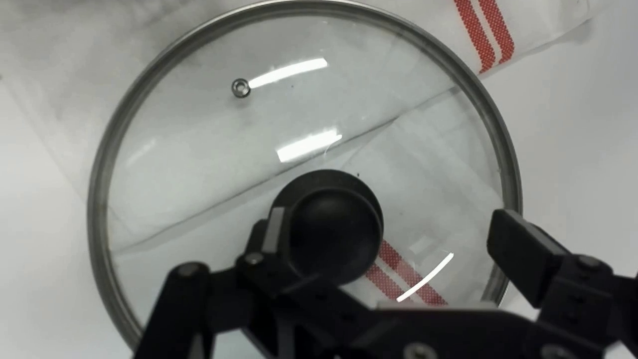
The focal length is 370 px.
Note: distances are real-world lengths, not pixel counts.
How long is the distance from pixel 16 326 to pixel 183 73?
18.0 centimetres

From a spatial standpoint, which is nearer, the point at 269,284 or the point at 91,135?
the point at 269,284

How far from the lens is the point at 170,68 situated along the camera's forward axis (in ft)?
0.694

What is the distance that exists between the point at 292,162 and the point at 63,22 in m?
0.151

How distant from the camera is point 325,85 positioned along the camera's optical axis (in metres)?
0.223

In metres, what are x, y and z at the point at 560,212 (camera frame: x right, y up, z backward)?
(0.165, -0.022, -0.251)

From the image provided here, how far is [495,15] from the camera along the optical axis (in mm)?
232

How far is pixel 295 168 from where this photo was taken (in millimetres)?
223

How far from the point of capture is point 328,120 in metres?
0.224

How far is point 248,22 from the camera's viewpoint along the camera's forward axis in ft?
0.705

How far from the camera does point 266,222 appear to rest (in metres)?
0.146

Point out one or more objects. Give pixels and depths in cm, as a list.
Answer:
- steam vent (241,88): 21.1 cm

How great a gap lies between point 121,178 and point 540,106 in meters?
0.268

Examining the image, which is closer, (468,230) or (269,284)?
(269,284)

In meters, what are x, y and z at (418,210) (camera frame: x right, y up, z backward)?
(0.062, -0.019, -0.230)

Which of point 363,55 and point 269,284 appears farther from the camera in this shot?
point 363,55

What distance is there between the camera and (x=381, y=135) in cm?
22.5
